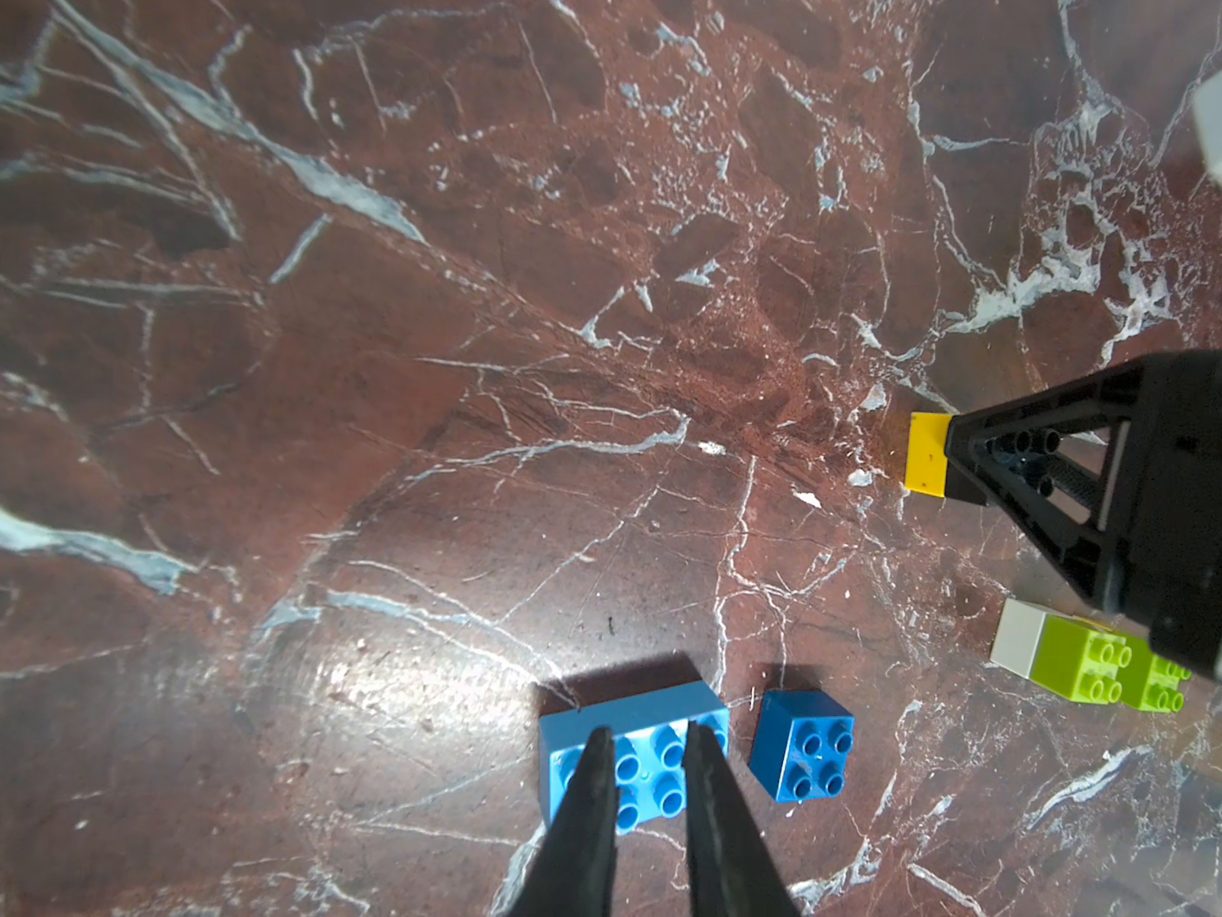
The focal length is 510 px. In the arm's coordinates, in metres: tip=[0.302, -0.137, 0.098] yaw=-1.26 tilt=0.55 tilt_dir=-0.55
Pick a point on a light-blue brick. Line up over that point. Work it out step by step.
Light-blue brick: pixel (632, 711)
Going straight down, the gripper lands at: (543, 590)
Error right in the image ≈ 0.027 m
Error up in the image ≈ -0.042 m
Image right, in the arm's axes = (cos(yaw), sin(yaw)) = (cos(-1.26), sin(-1.26)) = (0.306, -0.952)
Image up, in the arm's axes = (-sin(yaw), cos(yaw)) = (0.952, 0.306)
Move = error right · image right + error up · image up = 0.027 · (0.306, -0.952) + (-0.042) · (0.952, 0.306) = (-0.032, -0.039) m
Goal = tip + move = (0.302, -0.137) + (-0.032, -0.039) = (0.270, -0.176) m
Distance to move = √((-0.032)² + (-0.039)²) = 0.050 m
Lined up before the move (within 0.02 m)? 0.050 ≥ 0.02, so no
